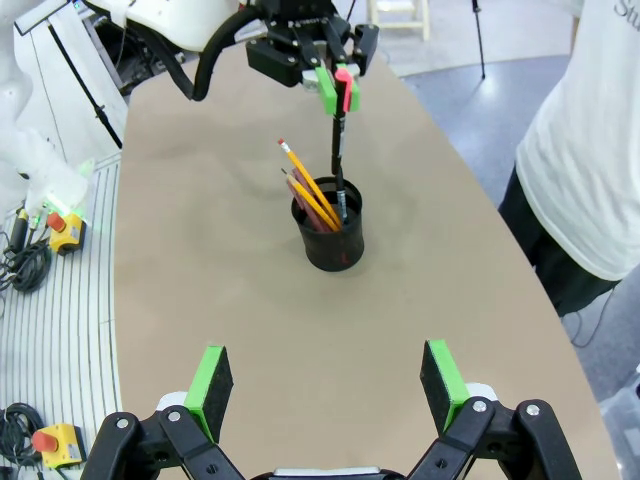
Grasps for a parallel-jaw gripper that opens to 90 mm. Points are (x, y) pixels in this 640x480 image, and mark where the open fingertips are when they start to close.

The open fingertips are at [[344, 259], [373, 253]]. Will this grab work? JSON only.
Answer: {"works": false, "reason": "misses"}

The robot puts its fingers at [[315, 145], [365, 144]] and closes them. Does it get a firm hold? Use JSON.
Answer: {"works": true}

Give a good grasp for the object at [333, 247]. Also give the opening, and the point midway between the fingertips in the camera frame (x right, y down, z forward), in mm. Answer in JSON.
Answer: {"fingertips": [[323, 144], [357, 138]], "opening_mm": 34, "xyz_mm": [20, -104, 345]}

